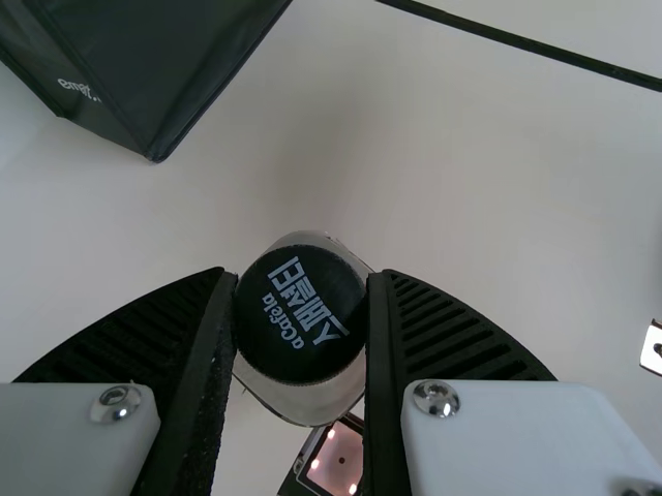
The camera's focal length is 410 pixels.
The spot at pixel x=309, y=37 sits 42.2cm from the camera.
The distance separating the spot at pixel x=628, y=248 and the spot at pixel x=124, y=153 is roughly 44.5cm.
Comparing how far the spot at pixel x=497, y=99 and the spot at pixel x=628, y=248 are from the camera, the nearer is the spot at pixel x=628, y=248.
Comparing how far the spot at pixel x=499, y=311 and the spot at pixel x=124, y=153 are from the camera, the farther is the spot at pixel x=124, y=153.
The spot at pixel x=108, y=249 sits 34.2cm from the camera.
The direct distance between the spot at pixel x=309, y=37 and the spot at pixel x=497, y=99 works out to 20.1cm.
The spot at pixel x=422, y=248 has a depth from the camera of 32.7cm.
The distance of the spot at pixel x=422, y=248 from the spot at pixel x=108, y=249 is about 26.5cm.
